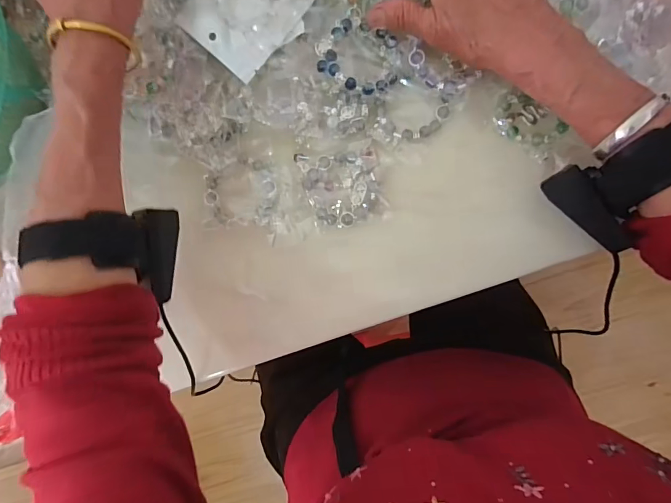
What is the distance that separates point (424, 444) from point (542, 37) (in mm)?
298

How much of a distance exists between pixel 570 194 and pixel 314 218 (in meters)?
0.20

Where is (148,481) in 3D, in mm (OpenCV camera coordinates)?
(-93, 114, 208)

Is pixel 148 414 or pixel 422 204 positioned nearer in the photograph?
pixel 148 414

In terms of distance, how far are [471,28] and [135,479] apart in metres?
0.34

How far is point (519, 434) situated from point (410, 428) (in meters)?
0.10

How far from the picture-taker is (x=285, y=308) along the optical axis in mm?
365

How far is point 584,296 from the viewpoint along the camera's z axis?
1.11m

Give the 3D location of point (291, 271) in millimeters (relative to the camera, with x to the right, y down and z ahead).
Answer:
(-38, 17, 362)

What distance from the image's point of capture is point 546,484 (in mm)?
245

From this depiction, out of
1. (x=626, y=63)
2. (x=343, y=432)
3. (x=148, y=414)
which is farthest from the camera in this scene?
(x=343, y=432)

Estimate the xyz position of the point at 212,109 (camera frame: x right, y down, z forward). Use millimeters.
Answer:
(-102, -118, 347)

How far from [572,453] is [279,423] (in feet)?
1.24

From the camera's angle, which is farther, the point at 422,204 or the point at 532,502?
the point at 422,204

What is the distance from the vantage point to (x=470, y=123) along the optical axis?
0.34 m

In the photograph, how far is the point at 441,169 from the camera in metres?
0.35

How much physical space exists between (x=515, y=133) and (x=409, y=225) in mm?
111

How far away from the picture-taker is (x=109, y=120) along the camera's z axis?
262 millimetres

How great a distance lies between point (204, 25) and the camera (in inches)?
12.48

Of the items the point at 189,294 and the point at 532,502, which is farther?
the point at 189,294

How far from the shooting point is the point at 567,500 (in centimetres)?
23.0

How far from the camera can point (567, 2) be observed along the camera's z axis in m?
0.31

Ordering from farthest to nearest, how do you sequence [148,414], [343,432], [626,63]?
[343,432], [626,63], [148,414]
